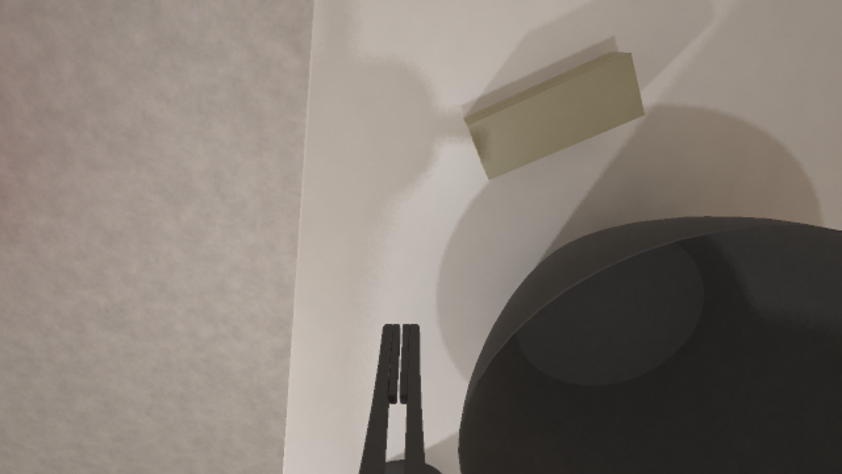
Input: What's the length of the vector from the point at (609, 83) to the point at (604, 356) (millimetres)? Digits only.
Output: 223
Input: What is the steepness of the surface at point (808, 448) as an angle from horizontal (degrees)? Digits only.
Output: 69
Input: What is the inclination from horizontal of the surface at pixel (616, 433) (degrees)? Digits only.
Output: 62
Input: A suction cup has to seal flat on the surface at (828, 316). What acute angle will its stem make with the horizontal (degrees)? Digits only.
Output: 25
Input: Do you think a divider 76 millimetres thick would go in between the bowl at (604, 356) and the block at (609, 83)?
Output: No
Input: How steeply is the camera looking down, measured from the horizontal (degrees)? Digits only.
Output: 66
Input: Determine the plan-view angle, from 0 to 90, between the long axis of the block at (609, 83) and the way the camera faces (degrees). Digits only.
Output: 65
